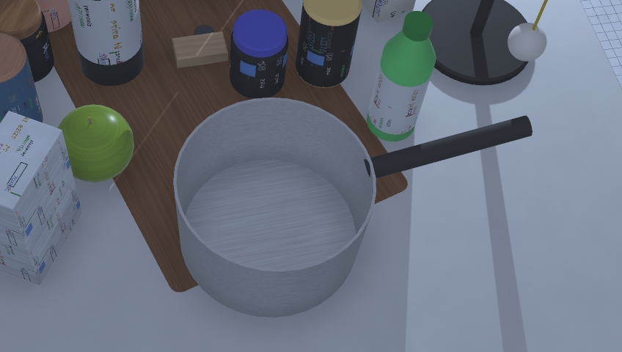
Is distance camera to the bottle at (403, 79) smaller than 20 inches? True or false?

false

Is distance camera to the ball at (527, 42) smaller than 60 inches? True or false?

true

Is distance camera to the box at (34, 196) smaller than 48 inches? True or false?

true

